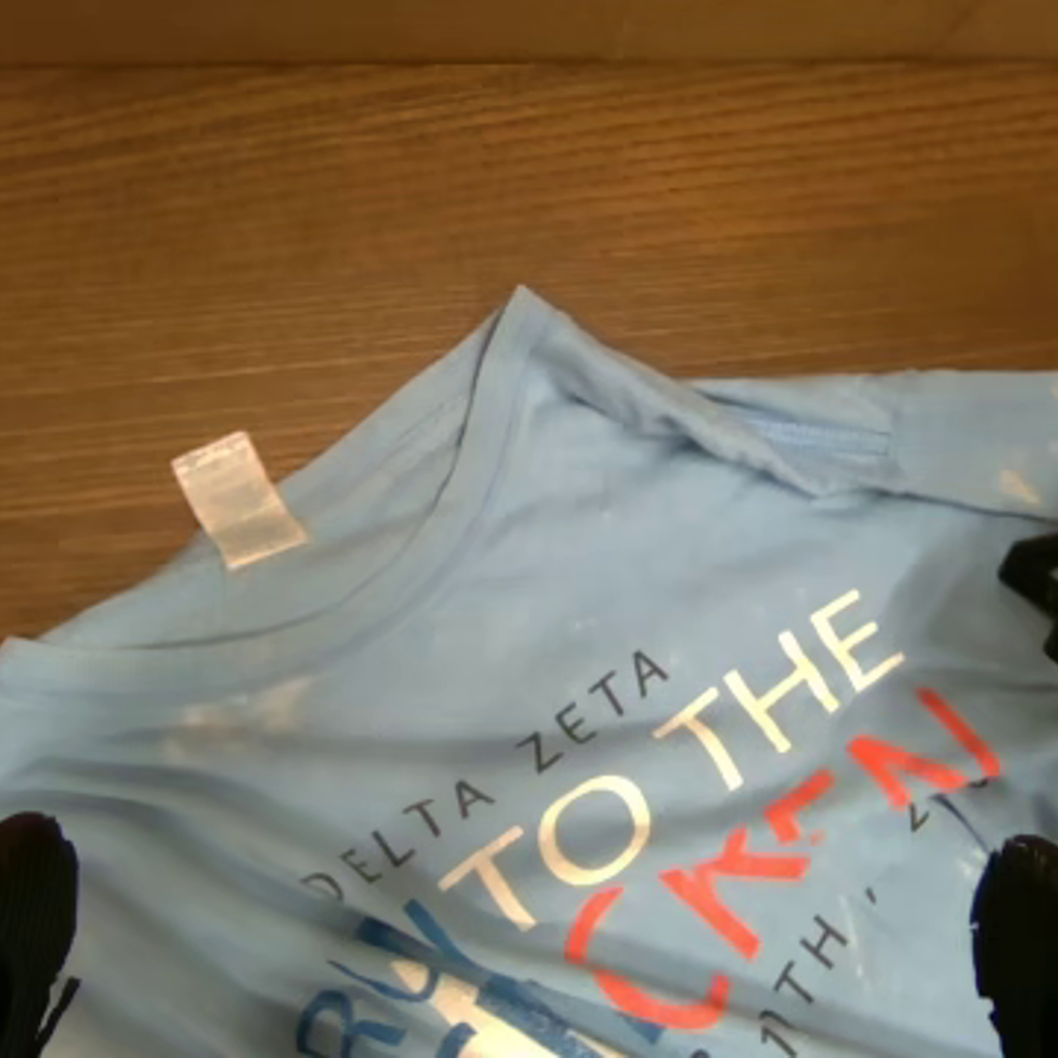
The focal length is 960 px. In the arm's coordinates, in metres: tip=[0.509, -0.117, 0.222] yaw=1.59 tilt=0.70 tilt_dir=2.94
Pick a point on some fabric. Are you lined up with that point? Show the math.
Fabric: at (551, 774)
Where the gripper would land if lowered straight down: (395, 785)
Offset right in the image: about 0.051 m
Offset up in the image: about 0.005 m
Image right, in the arm's axes = (cos(yaw), sin(yaw)) = (cos(1.59), sin(1.59)) = (-0.019, 1.000)
Image up, in the arm's axes = (-sin(yaw), cos(yaw)) = (-1.000, -0.019)
Move = offset right * image right + offset up * image up = 0.051 * (-0.019, 1.000) + 0.005 * (-1.000, -0.019) = (-0.006, 0.051) m
New position = tip + move = (0.509, -0.117) + (-0.006, 0.051) = (0.503, -0.066) m
Length of the move = sqrt((-0.006)^2 + 0.051^2) = 0.051 m
Lined up (within 0.02 m)? 0.051 >= 0.02, so no
